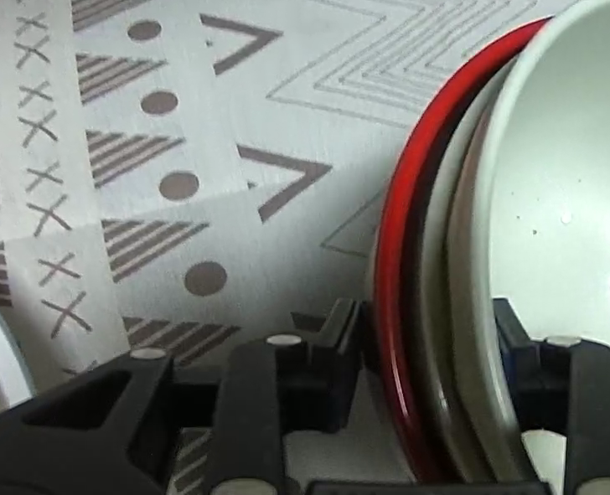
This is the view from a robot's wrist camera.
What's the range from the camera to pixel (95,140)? 27.5 cm
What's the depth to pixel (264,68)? 30.5 cm
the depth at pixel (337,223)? 27.8 cm
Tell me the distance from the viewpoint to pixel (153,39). 30.0 cm
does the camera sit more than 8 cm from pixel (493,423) yes
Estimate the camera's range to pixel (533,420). 10.3 cm
